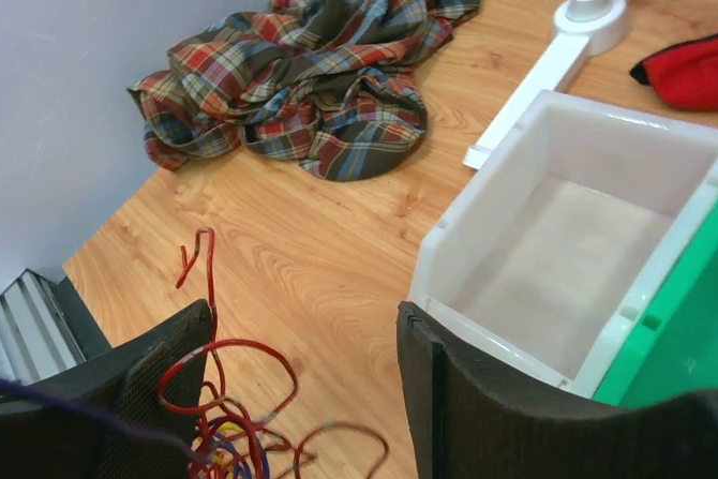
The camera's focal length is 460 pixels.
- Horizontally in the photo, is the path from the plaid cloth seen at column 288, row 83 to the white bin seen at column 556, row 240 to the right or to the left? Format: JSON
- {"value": "right"}
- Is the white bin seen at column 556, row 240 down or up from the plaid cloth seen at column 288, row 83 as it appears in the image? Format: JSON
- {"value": "down"}
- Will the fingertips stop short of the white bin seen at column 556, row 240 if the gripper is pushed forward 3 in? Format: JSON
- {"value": true}
